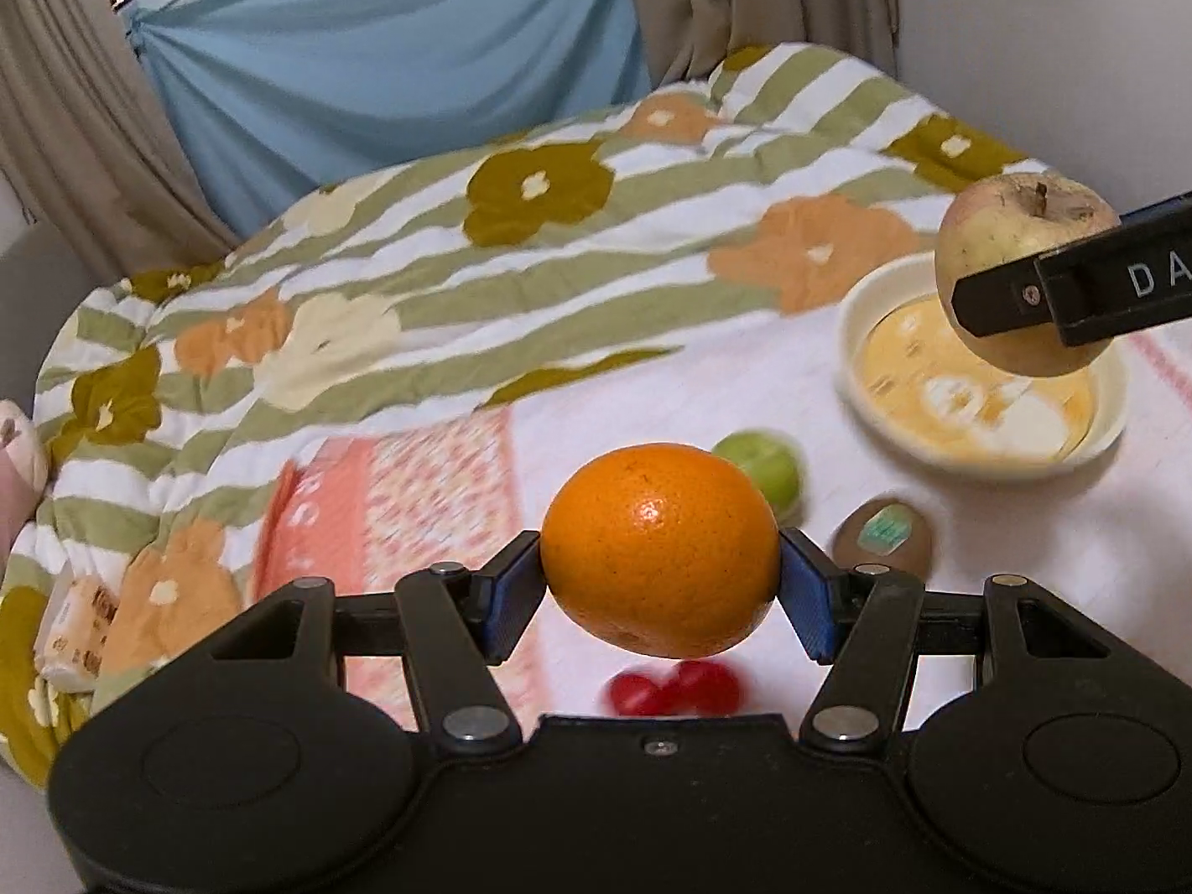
Operator: If someone slid the orange fruit at column 659, row 543 over to the tan apple at column 1008, row 218, would it travel up or down in the frame?
Robot: Up
Operator: With the tan apple at column 1008, row 218 as the fixed target, is the green apple at column 766, row 456 moved down or up in the image?
Robot: Up
Operator: Is the green apple at column 766, row 456 found to the left or right of the tan apple at column 1008, row 218 in this wrist-cam image?
Robot: Left
Operator: With respect to the camera, is the tan apple at column 1008, row 218 moved farther or closer when it's brought to the green apple at column 766, row 456?
Robot: Farther
Operator: When the orange fruit at column 659, row 543 is moved to the tan apple at column 1008, row 218, does it go right or left in the photo?
Robot: Right
Operator: Can you tell whether the green apple at column 766, row 456 is farther from the camera or closer to it than the orange fruit at column 659, row 543?
Robot: Farther
Operator: Is the orange fruit at column 659, row 543 less than 3 centimetres in width?
Robot: No
